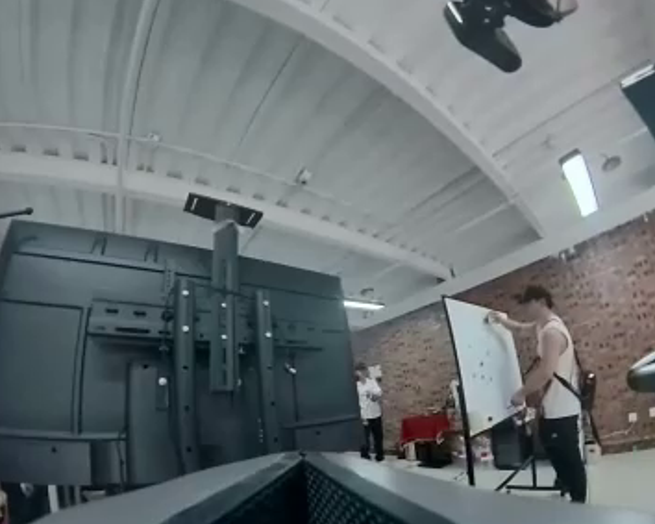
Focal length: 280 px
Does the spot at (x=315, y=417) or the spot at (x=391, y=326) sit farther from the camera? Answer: The spot at (x=391, y=326).
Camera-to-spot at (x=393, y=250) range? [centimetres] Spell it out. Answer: Three hundred forty-seven centimetres.
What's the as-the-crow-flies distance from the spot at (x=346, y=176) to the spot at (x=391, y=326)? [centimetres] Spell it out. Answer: Three hundred twenty-two centimetres.
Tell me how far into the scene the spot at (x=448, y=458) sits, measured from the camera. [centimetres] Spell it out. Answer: Three hundred two centimetres.
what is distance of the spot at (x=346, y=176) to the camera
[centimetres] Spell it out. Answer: Two hundred forty-three centimetres.
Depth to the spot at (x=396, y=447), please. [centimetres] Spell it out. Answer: Three hundred seventy-seven centimetres.
